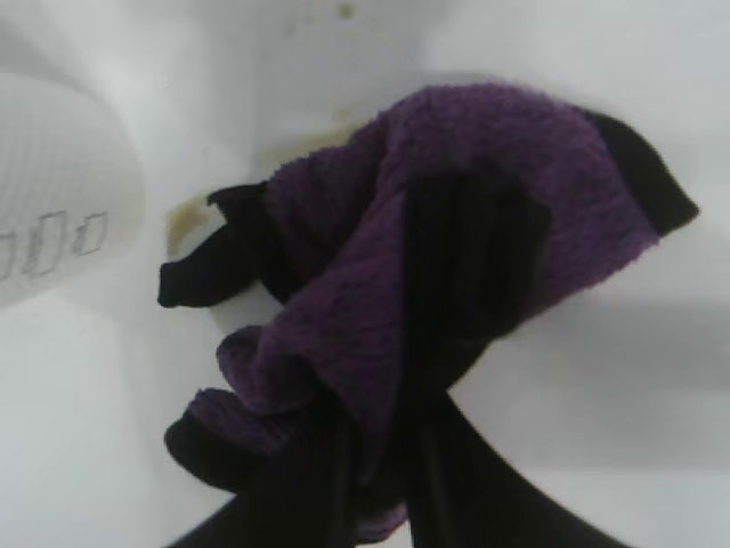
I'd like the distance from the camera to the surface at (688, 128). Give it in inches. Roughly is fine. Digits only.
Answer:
4
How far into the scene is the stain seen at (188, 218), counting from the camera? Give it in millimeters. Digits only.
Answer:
157
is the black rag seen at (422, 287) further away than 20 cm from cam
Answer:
Nope.
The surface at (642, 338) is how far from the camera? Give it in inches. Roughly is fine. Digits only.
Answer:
5
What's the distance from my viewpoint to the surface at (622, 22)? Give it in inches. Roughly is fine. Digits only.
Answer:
4
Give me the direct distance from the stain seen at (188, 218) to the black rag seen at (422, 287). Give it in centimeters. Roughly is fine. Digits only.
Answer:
8
